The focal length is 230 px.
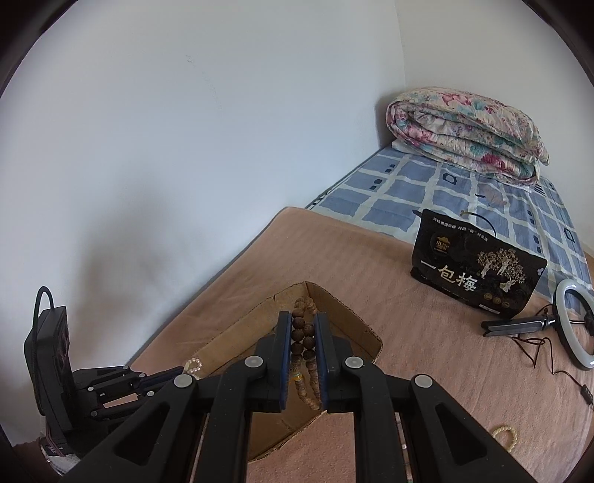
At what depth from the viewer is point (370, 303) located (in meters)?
0.38

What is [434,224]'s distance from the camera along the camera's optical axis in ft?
1.02

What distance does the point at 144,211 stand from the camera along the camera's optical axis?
12.53 inches

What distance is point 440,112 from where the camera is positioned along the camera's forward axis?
0.62 m

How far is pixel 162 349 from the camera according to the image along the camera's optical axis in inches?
14.31

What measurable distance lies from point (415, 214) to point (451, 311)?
0.962 feet

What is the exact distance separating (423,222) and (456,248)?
0.07 meters

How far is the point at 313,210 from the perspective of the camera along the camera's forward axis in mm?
625

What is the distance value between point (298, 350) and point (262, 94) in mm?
497

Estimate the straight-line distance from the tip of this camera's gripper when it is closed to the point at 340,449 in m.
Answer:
0.24

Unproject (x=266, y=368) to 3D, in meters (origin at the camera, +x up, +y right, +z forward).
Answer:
(-0.041, -0.012, 0.076)

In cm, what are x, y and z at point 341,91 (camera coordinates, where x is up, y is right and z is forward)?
(52.8, 13.5, 57.9)

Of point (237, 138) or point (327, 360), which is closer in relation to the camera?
point (327, 360)

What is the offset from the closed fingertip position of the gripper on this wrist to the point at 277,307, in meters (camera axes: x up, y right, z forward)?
(-0.041, -0.036, 0.227)

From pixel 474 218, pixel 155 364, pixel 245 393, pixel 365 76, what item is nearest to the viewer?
pixel 245 393

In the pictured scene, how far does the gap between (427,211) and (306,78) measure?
0.46 m

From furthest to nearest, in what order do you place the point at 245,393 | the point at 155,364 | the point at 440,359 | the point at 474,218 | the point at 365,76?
the point at 365,76
the point at 474,218
the point at 155,364
the point at 440,359
the point at 245,393

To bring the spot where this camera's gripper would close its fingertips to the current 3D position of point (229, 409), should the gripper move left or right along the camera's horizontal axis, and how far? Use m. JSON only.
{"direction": "left", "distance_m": 0.021}

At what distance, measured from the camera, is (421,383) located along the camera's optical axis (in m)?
0.06

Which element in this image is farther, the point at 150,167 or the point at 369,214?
the point at 369,214

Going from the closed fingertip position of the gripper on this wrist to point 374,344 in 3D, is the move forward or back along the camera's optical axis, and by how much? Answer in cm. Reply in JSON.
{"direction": "forward", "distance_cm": 15.4}

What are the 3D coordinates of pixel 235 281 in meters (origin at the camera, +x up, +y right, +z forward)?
(-0.049, -0.130, 0.459)

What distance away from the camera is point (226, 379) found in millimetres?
68

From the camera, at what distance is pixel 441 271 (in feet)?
1.08

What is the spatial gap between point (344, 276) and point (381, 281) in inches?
2.82

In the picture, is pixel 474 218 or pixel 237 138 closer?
pixel 237 138

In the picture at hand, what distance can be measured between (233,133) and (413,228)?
0.46m
